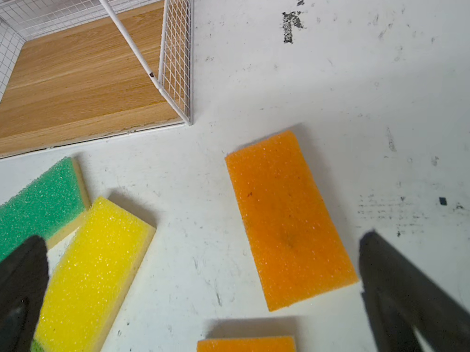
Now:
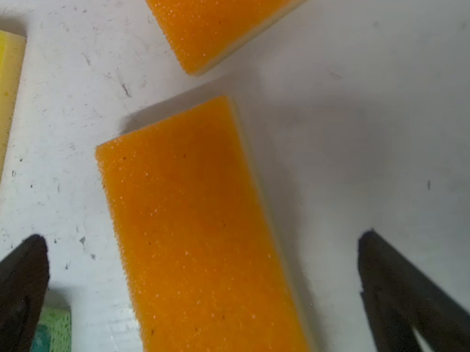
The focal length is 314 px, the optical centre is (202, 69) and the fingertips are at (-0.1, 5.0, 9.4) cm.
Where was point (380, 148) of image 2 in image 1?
out of view
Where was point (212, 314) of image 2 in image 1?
out of view
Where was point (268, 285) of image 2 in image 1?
out of view
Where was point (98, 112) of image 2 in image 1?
[195, 308]
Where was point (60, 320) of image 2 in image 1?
out of view
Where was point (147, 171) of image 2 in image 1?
out of view
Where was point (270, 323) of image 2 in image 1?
out of view
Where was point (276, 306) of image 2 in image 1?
out of view
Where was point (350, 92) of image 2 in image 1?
out of view
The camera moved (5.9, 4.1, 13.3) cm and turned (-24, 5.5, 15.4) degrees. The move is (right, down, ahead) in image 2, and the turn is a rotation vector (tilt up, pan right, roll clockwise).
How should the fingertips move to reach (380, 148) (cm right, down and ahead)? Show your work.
Match in image 1: out of view, so can't triangulate
Depth by eye ≈ 13.0 cm
Right of the camera ≈ 7.4 cm
Down from the camera ≈ 3.1 cm
Offset = (right, down, depth) − fingertips = (7.4, 3.1, 13.0) − (-0.1, 5.0, 9.4) = (7.5, -1.9, 3.6) cm
Between the fingers? no
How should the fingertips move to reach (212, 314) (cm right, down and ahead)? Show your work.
Match in image 1: out of view, so can't triangulate
Depth by eye ≈ 13.0 cm
Right of the camera ≈ 0.4 cm
Down from the camera ≈ 9.5 cm
Offset = (right, down, depth) − fingertips = (0.4, 9.5, 13.0) − (-0.1, 5.0, 9.4) = (0.5, 4.5, 3.6) cm
Between the fingers? no
